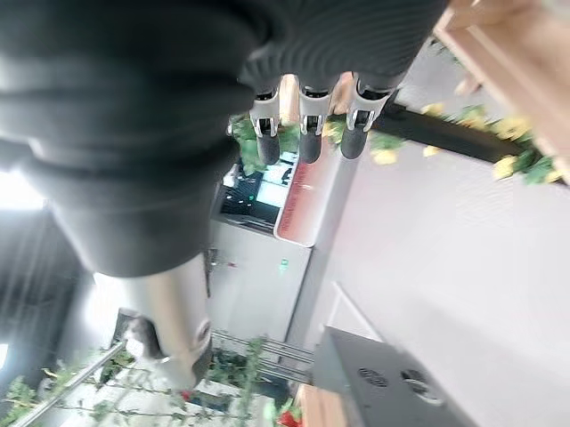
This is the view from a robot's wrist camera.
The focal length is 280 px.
Does the spot at column 214, row 110 lie beyond 3.5 centimeters of the camera? Yes
From where this photo was taken, how far away is the spot at column 90, row 189? Answer in a sentence. Its depth is about 7.2 centimeters.
the depth at the spot at column 116, row 165? Answer in a sentence. It's about 6.9 centimeters away.
For the spot at column 64, row 135 and the spot at column 187, row 307, which is farther from the camera? Answer in a sentence. The spot at column 187, row 307 is deeper.
I need the actual distance from the spot at column 214, row 110 to the spot at column 166, row 100, not the on-screen one. Tell me briefly. Roughly 1.2 centimeters.
Range to the spot at column 124, row 108? Tell me briefly. 6.0 centimeters.
How far does the spot at column 166, row 100 lie from the point of view of this shot? Answer in a sentence. I'd say 6.2 centimeters.
What's the distance between the spot at column 124, row 108 and the spot at column 187, row 307? Tell me briefly. 8.4 centimeters
